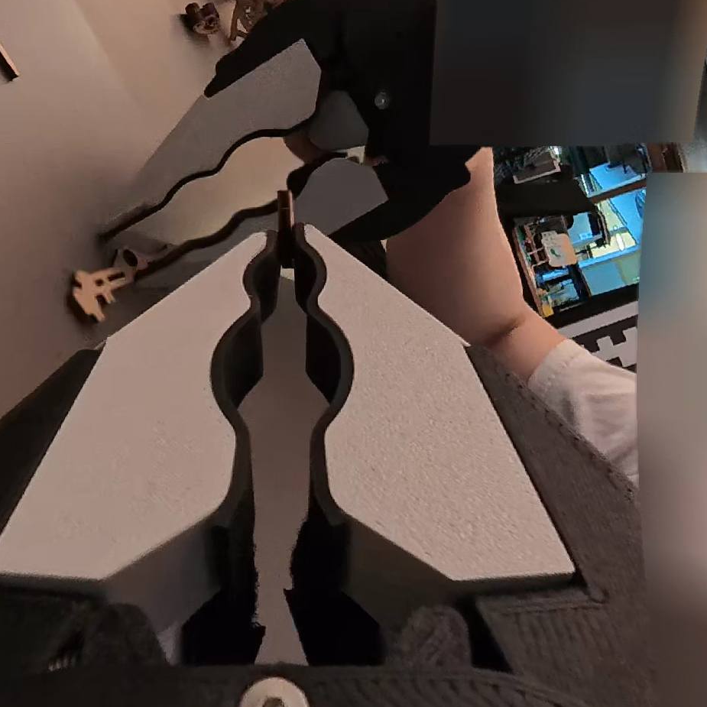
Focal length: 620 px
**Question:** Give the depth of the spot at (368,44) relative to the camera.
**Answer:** 211 mm

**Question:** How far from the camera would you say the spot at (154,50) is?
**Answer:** 298 mm

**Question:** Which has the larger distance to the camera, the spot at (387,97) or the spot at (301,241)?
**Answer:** the spot at (387,97)

